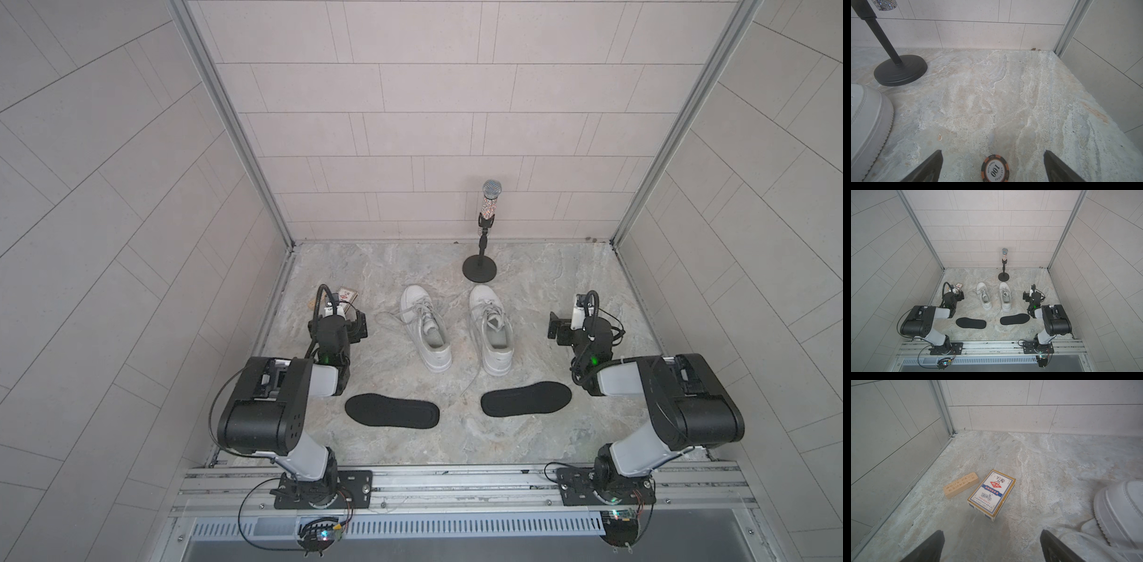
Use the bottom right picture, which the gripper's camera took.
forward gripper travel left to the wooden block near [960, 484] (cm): 13
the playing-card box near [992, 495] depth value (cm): 19
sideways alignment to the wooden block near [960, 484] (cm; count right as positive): -7
